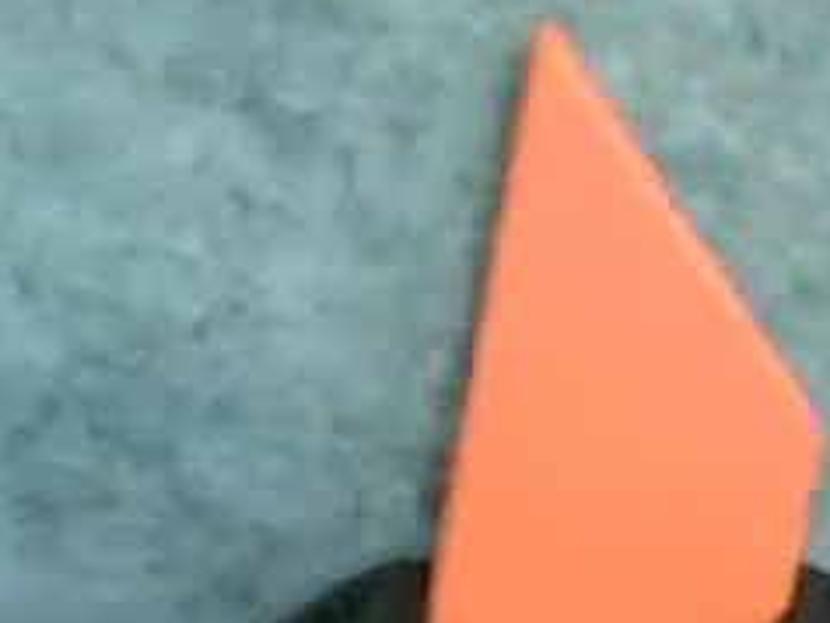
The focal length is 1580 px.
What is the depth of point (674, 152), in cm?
11.7
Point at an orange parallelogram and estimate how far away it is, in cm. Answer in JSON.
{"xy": [635, 460], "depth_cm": 11.3}
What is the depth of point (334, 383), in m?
0.12
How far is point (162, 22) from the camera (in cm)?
11.3
